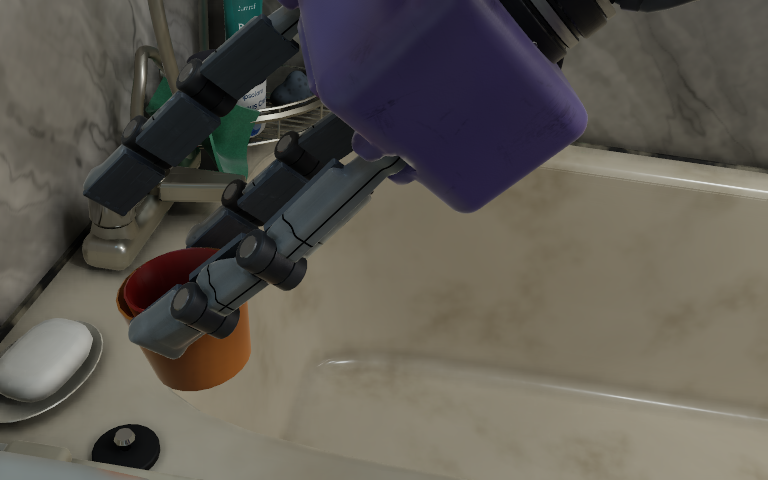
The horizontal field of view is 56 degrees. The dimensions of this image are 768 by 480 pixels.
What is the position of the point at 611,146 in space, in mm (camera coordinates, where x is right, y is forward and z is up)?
(331, 1063, 136)

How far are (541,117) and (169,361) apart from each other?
18.6 centimetres

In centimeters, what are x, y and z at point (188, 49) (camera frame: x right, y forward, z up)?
(-26.7, 99.8, 26.0)

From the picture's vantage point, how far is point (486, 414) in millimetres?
1137

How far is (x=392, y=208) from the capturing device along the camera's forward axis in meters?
1.073

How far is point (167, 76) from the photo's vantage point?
0.730 meters

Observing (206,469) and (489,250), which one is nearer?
(206,469)

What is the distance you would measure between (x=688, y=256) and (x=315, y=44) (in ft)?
3.173

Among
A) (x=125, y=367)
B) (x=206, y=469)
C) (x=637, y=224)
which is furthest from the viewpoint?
(x=637, y=224)

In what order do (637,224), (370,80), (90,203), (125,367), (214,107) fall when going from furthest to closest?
1. (637,224)
2. (90,203)
3. (125,367)
4. (214,107)
5. (370,80)

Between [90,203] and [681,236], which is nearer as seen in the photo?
[90,203]

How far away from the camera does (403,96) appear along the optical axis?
214 millimetres

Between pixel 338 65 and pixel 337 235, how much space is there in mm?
881

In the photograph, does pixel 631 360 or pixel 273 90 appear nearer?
pixel 273 90

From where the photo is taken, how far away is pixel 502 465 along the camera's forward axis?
105.8cm

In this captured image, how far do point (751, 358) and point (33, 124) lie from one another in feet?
3.458

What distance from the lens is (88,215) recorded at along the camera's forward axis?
2.525 ft

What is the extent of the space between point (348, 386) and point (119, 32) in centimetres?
63.1

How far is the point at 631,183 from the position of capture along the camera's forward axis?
1.022 metres

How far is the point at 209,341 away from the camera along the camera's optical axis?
12.12 inches

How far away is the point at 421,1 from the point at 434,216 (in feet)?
2.894

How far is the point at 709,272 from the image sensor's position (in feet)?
3.533

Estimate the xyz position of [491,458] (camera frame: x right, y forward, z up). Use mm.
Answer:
(157, 1066, -319)
